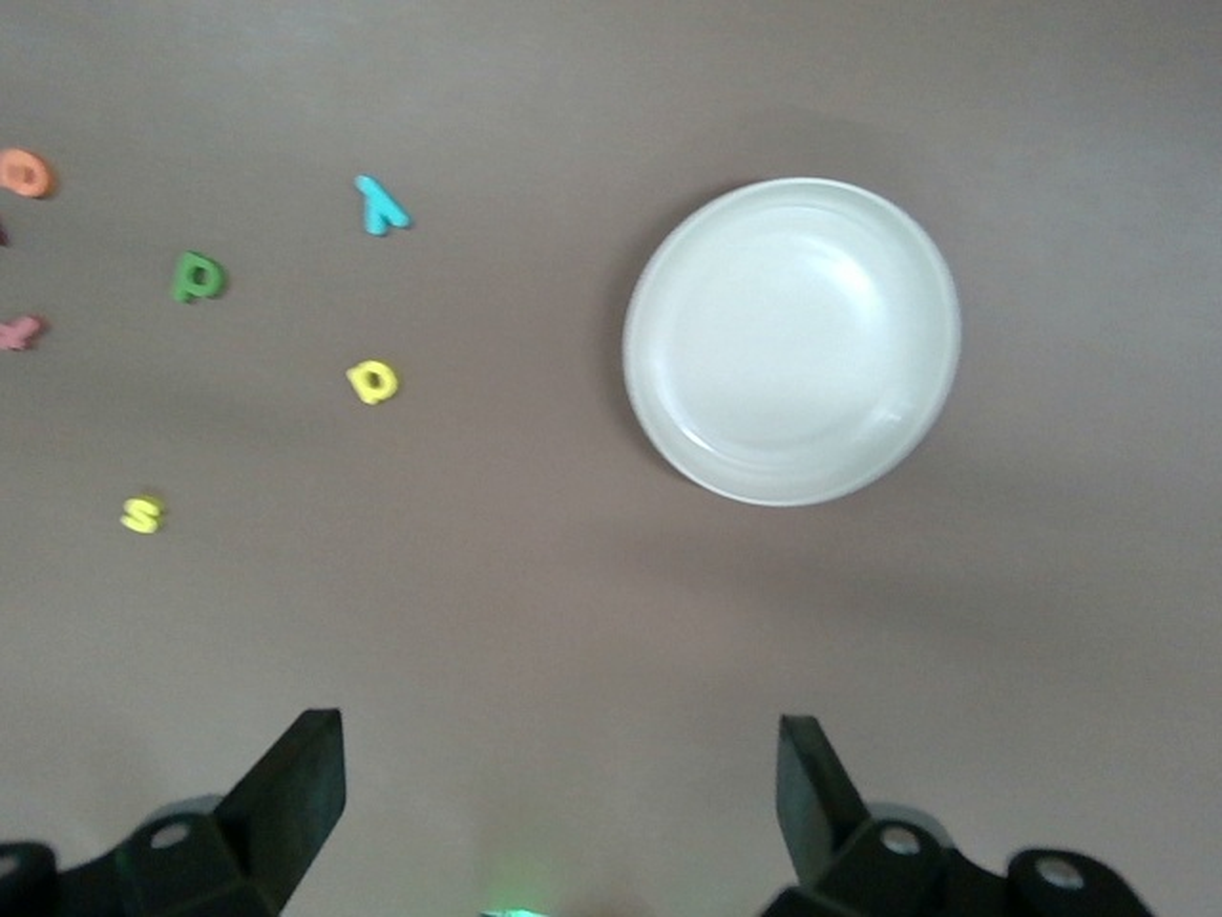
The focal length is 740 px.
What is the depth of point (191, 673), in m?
0.551
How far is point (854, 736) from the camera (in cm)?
56.4
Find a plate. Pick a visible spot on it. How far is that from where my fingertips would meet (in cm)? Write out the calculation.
Where the fingertips would meet: pixel (567, 730), depth ≈ 16.4 cm
Plate: pixel (791, 333), depth ≈ 46.1 cm
Ahead = object depth - fingertip depth = 46.1 - 16.4 = 29.7 cm
Right of the fingertips ≈ 12.0 cm
Down from the fingertips ≈ -14.0 cm
Straight-line distance = √(ahead² + right² + down²) = √(29.7² + 12.0² + (-14.0)²) = 35.0 cm
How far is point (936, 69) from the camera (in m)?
0.416
